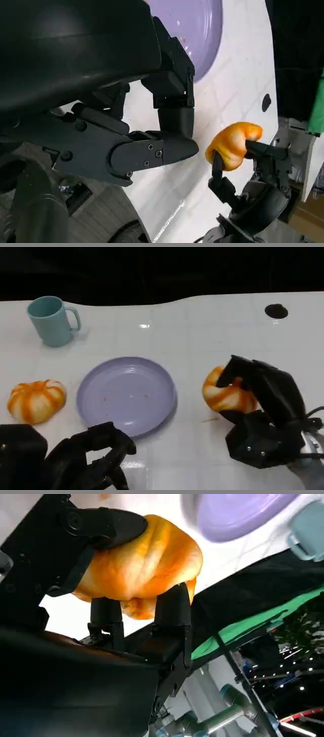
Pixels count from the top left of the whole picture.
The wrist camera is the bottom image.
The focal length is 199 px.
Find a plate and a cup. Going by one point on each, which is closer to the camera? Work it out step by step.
Plate: pixel (238, 514), depth ≈ 27.7 cm
Cup: pixel (309, 529), depth ≈ 38.4 cm
Comparison: 27.7 < 38.4
Closer: plate
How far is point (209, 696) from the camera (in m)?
1.606
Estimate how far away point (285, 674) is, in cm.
454.1
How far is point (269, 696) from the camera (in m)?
4.516
